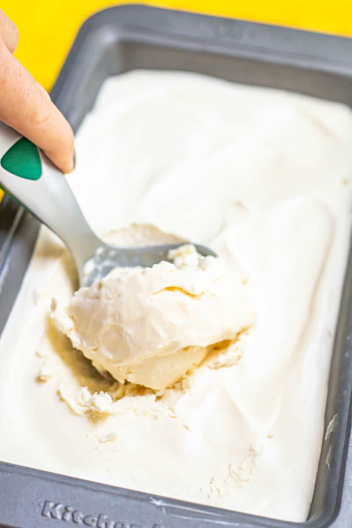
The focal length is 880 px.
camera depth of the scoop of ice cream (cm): 33.1
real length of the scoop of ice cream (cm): 7.0
